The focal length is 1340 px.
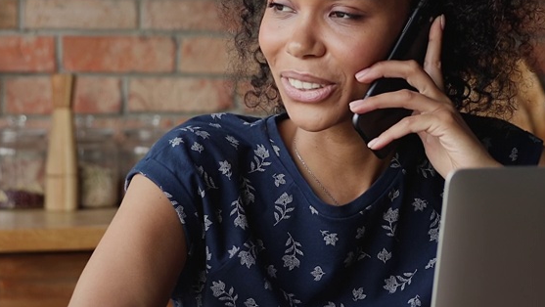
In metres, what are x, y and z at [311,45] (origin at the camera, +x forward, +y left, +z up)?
(1.52, -0.04, 0.12)

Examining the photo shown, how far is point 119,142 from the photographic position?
294 centimetres

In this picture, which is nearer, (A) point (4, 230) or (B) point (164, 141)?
(B) point (164, 141)

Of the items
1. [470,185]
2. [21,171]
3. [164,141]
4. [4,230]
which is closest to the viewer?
[470,185]

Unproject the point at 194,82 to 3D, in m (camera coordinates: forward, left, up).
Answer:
(3.02, 0.18, 0.16)

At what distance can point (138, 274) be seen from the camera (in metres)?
1.41

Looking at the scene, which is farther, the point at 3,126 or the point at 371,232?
the point at 3,126

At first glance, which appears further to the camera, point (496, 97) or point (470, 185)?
point (496, 97)

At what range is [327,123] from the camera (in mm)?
1558

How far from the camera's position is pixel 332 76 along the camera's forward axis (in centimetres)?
154

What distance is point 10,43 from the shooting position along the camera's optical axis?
292cm

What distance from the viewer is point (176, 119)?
3.02 m

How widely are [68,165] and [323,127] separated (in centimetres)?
130

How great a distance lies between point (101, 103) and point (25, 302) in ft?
2.32

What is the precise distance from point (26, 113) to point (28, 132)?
0.19ft

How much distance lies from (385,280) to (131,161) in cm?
142

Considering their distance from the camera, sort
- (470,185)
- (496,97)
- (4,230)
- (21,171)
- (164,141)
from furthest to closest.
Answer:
(21,171) → (4,230) → (496,97) → (164,141) → (470,185)

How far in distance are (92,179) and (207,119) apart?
1.18m

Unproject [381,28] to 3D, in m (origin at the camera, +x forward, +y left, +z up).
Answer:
(1.56, -0.13, 0.15)

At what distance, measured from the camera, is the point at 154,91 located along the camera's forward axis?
300 centimetres

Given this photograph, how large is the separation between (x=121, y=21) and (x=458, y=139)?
5.12ft

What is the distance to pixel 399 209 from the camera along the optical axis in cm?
164

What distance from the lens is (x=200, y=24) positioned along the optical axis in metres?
3.02
